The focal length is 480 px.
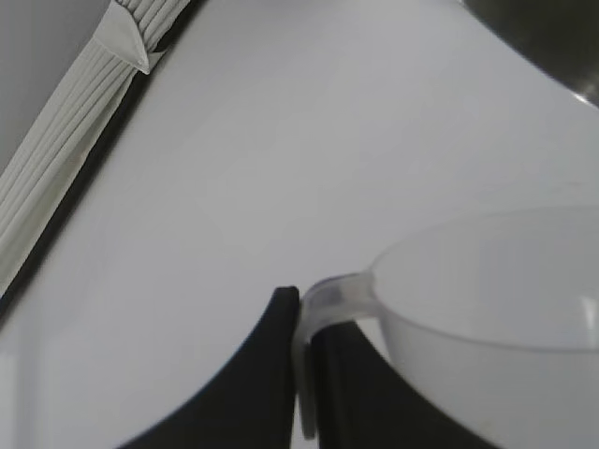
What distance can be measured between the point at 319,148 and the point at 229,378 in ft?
1.412

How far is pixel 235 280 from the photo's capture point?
0.497m

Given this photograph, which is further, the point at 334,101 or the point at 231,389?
the point at 334,101

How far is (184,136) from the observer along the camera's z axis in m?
0.606

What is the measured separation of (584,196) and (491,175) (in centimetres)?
7.2

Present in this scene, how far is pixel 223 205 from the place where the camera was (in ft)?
1.756

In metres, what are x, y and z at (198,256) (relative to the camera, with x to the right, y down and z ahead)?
(-0.116, 0.049, 0.527)

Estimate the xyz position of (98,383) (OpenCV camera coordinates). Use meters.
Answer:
(-0.227, 0.188, 0.533)

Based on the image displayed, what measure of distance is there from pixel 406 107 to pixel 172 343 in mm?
338

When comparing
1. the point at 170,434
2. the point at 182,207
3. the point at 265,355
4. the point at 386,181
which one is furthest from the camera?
the point at 182,207

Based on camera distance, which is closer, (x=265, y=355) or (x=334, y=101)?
(x=265, y=355)

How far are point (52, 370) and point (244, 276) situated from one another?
0.923ft

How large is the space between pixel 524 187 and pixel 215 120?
1.174 feet

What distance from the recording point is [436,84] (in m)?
0.463

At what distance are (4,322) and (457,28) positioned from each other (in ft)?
2.202

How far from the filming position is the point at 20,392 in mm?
596

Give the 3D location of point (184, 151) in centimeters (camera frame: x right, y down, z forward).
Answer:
(-14.9, -7.5, 59.6)

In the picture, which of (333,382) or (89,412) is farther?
(89,412)

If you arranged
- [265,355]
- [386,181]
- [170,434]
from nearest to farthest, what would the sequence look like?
[170,434]
[265,355]
[386,181]

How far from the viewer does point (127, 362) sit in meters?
0.523

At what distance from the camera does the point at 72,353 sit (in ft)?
1.873

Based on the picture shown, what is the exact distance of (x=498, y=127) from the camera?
16.65 inches

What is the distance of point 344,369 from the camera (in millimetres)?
83
